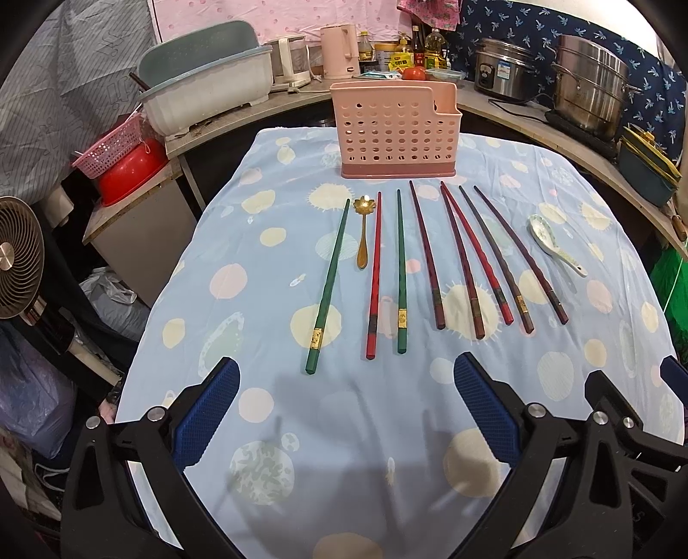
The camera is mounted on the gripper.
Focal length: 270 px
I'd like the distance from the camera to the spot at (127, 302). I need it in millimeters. 652
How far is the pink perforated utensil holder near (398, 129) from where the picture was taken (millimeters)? 321
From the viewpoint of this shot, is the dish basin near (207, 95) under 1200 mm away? yes
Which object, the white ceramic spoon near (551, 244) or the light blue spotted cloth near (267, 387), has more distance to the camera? white ceramic spoon
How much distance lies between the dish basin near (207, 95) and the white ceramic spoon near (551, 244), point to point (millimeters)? 821
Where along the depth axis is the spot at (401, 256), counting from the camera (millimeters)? 272
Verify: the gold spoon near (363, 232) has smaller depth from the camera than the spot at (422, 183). yes
